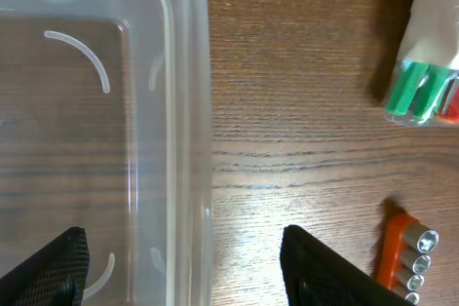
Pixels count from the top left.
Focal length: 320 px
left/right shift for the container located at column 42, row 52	6.8 centimeters left
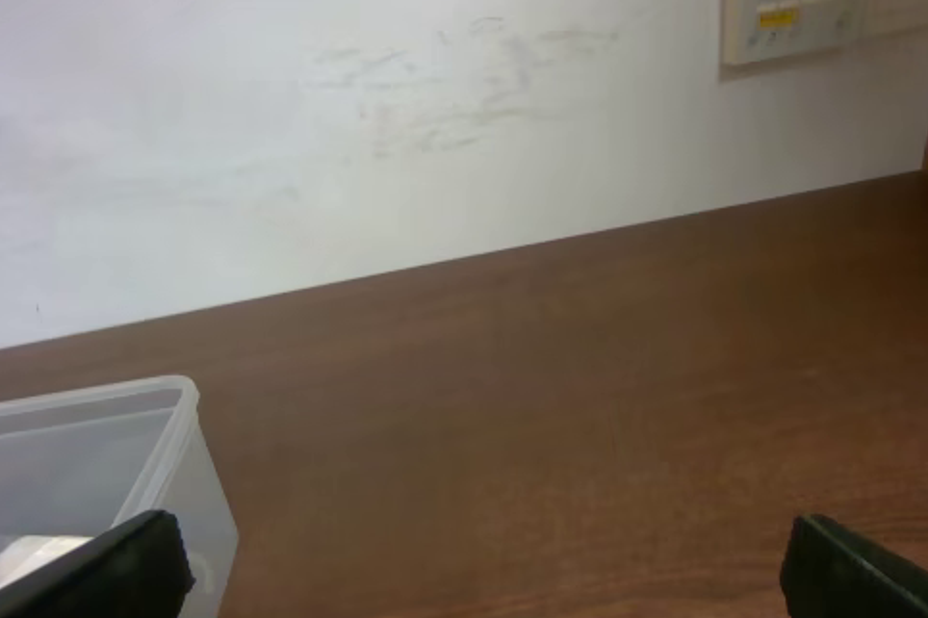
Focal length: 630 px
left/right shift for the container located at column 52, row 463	21.3 centimeters left
